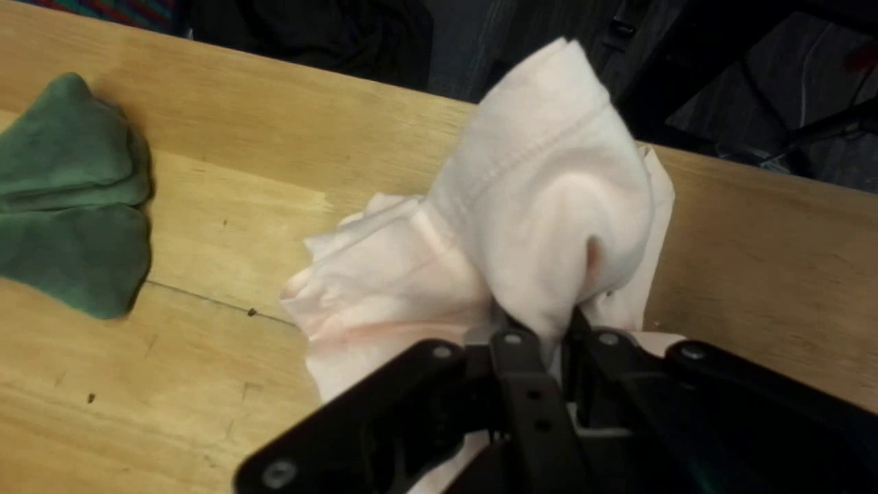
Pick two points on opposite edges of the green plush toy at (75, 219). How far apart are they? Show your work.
True span ~ 12.6 cm
Edges: (75, 74), (75, 307)
Apparent span = 307 - 74 = 233 px
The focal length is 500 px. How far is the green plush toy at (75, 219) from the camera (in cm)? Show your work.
Depth = focal length * true span / apparent span = 500 * 12.6 / 233 = 27.0 cm
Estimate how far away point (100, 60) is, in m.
0.304
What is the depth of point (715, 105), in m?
1.052
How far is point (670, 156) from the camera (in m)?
0.258
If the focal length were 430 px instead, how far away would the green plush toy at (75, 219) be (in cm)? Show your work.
Depth = focal length * true span / apparent span = 430 * 12.6 / 233 = 23.3 cm
